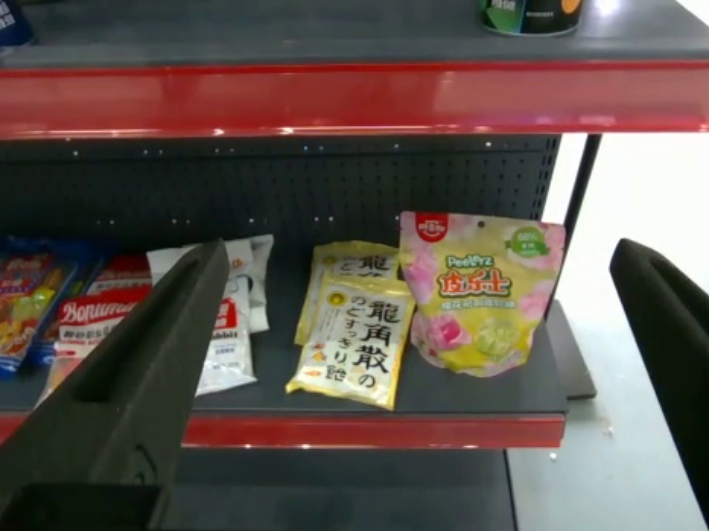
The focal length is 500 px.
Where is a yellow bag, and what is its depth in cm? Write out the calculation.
Location: (347, 370)
Opposite edges: (310, 329), (404, 349)
Span in the image = √((404 - 310)² + (349 - 329)²) = 96 px
Actual span ≈ 12.2 cm
Distance from the camera = focal length · actual span / span in the image = 500 · 12.2 / 96 = 63.5 cm
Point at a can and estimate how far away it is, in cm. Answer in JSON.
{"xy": [530, 23], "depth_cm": 29.1}
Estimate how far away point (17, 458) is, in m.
0.068
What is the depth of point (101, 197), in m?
0.726
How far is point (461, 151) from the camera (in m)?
0.681
